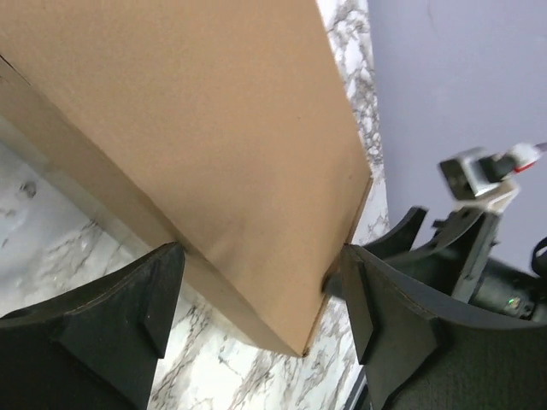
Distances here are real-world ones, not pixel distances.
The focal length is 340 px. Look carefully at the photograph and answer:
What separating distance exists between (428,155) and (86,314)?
0.540m

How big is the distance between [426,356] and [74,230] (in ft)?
0.540

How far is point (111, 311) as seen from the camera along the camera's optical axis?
0.278 feet

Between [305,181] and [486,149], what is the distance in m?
0.387

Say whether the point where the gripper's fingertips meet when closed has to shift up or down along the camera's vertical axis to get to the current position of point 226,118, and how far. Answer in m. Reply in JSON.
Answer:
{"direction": "up", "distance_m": 0.062}

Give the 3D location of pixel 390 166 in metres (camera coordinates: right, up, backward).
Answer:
(0.188, 0.070, -0.553)

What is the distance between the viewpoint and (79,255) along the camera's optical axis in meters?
0.167

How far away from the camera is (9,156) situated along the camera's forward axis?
0.142 metres

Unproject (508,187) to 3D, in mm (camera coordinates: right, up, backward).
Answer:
(187, 17, -267)

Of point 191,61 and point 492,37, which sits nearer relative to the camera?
point 191,61

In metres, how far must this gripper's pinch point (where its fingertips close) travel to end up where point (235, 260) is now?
0.026

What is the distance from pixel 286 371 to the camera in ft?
1.097

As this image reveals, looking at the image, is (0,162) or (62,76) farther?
(0,162)

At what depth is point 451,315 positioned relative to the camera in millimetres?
71

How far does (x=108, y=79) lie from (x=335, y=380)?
17.25 inches

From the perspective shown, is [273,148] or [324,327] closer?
[273,148]

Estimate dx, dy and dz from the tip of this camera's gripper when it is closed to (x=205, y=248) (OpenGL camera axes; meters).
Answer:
(-0.026, 0.001, -0.004)

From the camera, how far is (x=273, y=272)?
0.646 feet

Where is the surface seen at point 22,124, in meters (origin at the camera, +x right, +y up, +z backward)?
(-0.090, 0.030, -0.117)

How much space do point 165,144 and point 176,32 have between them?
46 millimetres

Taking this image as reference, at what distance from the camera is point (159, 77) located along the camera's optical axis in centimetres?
12.8

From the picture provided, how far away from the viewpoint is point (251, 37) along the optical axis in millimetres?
172

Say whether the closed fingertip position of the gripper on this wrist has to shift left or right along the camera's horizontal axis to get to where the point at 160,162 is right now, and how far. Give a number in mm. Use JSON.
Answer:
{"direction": "left", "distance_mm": 38}

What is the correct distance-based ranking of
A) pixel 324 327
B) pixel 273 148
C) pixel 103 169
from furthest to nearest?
1. pixel 324 327
2. pixel 273 148
3. pixel 103 169

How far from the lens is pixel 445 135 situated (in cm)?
49.8

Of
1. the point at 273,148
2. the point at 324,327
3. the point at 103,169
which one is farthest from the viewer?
the point at 324,327

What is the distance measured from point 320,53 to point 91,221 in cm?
18.1
